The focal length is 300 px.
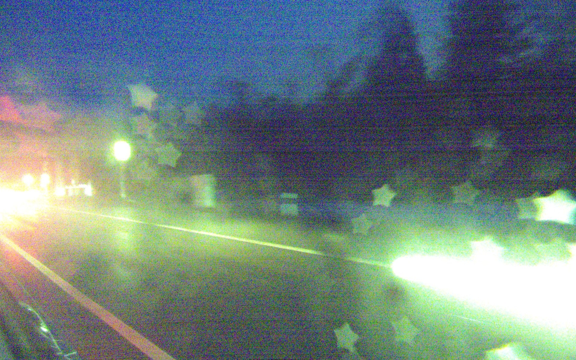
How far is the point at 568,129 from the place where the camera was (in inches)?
577

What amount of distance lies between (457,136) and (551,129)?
138 inches

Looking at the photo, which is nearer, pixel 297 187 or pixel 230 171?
pixel 297 187

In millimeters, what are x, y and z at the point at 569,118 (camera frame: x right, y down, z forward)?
(14240, -2914, 14894)

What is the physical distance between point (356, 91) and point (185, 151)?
3061cm

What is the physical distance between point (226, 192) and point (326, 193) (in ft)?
27.8

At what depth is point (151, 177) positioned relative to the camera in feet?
98.2

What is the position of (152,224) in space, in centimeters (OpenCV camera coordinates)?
(-465, 157, 1060)

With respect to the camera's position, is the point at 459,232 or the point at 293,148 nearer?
the point at 459,232

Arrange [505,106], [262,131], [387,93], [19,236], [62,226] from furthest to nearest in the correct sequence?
[262,131], [505,106], [62,226], [19,236], [387,93]

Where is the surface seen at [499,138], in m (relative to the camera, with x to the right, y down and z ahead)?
(10.91, -2.00, 15.13)

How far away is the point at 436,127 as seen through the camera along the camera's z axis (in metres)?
15.5

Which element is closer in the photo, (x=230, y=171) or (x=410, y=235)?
(x=410, y=235)

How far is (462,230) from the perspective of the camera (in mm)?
8878

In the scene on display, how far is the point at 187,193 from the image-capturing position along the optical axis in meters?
25.0

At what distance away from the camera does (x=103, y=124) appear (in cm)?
2515

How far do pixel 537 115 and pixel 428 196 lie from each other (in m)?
7.21

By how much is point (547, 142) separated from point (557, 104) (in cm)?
603

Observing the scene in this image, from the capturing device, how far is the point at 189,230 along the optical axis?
1751cm

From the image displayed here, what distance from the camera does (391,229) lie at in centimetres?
918

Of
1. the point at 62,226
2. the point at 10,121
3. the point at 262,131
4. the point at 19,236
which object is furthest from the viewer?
the point at 262,131

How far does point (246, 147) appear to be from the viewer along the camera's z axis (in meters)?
24.7

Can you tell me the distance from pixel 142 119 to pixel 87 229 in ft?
259
